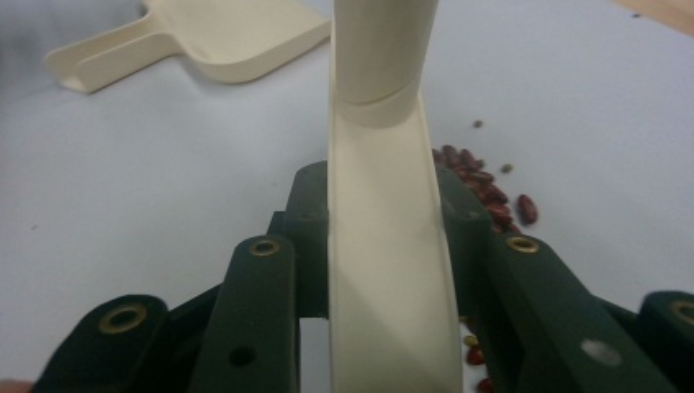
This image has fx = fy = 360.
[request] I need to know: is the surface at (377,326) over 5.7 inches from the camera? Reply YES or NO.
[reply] NO
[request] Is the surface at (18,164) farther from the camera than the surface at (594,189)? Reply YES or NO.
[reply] YES
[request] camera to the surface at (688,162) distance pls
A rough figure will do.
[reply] The surface at (688,162) appears at a camera distance of 7 inches.
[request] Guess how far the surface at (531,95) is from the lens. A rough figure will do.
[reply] The estimated depth of the surface at (531,95) from the camera is 9 inches.
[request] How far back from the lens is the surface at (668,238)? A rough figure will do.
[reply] The z-distance from the camera to the surface at (668,238) is 6 inches.
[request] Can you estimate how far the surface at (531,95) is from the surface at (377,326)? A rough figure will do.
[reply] The surface at (531,95) lies at a distance from the surface at (377,326) of about 8 inches.
